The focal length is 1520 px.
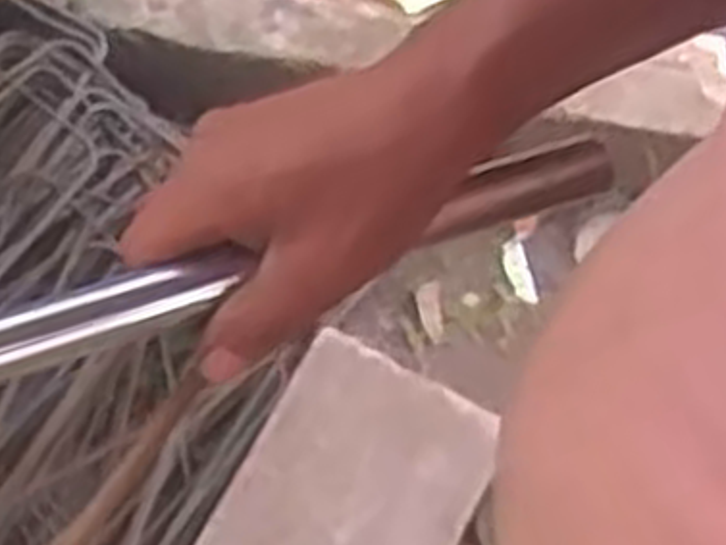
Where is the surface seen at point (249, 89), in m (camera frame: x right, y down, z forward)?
(-0.111, -0.179, 1.477)

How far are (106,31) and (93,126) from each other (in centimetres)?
12.4

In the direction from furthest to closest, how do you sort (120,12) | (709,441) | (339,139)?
(120,12)
(339,139)
(709,441)

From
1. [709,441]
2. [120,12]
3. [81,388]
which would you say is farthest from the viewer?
[120,12]

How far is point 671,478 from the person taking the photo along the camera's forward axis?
1.224 ft

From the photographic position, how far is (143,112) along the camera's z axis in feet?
4.632

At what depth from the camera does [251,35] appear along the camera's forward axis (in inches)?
58.19

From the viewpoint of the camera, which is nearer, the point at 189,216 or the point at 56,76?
the point at 189,216

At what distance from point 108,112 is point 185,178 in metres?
0.941

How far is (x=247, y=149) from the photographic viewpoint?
48.5cm

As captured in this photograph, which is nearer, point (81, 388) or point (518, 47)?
point (518, 47)

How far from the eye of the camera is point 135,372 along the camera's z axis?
1364mm

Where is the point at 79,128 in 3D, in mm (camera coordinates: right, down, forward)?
(-262, -133, 1382)

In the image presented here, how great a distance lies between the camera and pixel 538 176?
0.525m

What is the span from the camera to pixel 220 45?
1474mm

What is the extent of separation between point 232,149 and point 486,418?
2.869 ft

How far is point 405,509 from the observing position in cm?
134.8

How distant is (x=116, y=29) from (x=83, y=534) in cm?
48.7

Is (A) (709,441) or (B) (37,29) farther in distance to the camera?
(B) (37,29)

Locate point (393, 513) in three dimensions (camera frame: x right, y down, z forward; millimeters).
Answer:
(26, 211, 1344)

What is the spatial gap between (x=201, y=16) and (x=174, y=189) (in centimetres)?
103.8

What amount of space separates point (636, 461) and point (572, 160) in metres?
0.163

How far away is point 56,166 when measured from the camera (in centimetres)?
137.7
